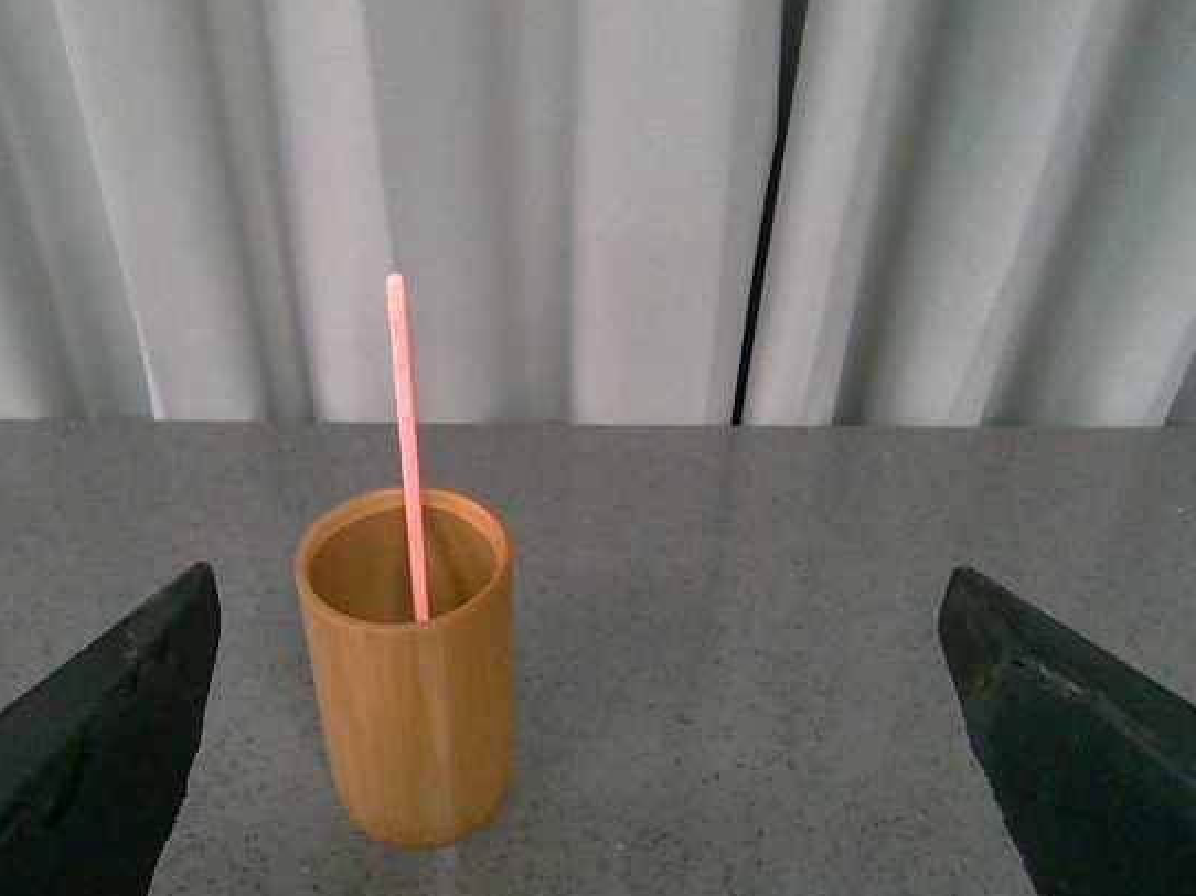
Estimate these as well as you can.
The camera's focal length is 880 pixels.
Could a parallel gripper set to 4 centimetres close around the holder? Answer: no
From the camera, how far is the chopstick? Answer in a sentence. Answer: That's 34.8 centimetres.
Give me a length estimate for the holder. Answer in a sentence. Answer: My estimate is 14.3 centimetres.
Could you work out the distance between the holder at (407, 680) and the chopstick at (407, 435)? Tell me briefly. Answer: Just about 9.3 centimetres.
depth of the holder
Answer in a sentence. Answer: I'd estimate 30.8 centimetres.
